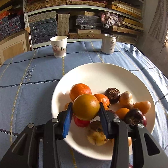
1. camera distance: the shelves at [84, 23] less than the bowl at [113, 75]? True or false?
False
2. what depth is point [127, 25] at
Measure in mm.
909 mm.
3. Of point [134, 92] and point [68, 148], which lies nearer to the camera?
Closer: point [68, 148]
4. Straight-line distance, the shelves at [84, 23] to the bowl at [113, 75] in mm?
Close to 1061 mm.
